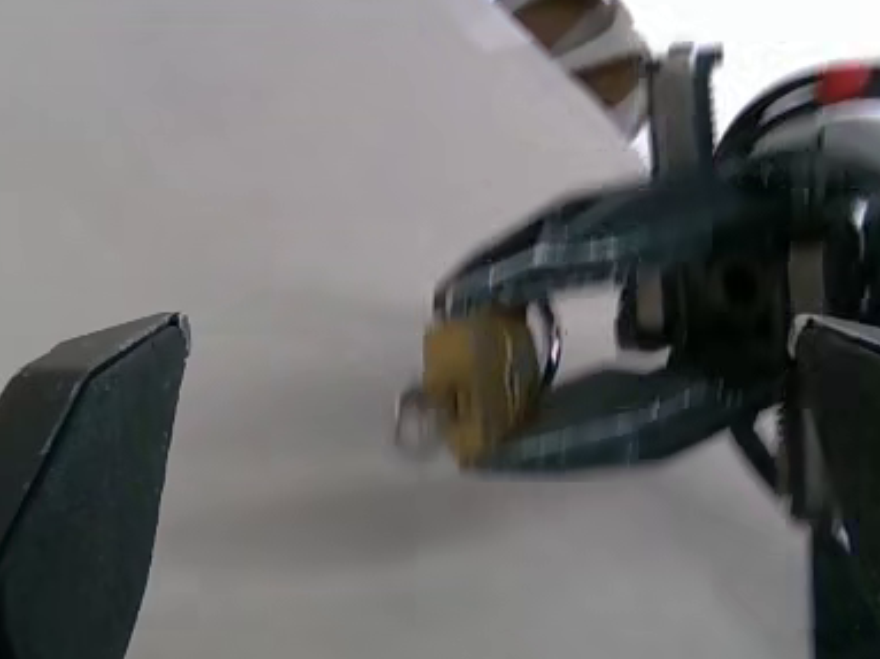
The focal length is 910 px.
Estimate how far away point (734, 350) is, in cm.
19.4
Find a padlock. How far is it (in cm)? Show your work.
Location: (481, 389)
Endpoints: (432, 419), (528, 319)
Span in pixels = √((528 − 432)² + (419 − 319)²) = 139 px
Actual span ≈ 2.4 cm
Depth = focal length × actual span / span in pixels = 910 × 2.4 / 139 = 15.7 cm
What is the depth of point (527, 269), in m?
0.152
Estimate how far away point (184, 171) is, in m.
0.292
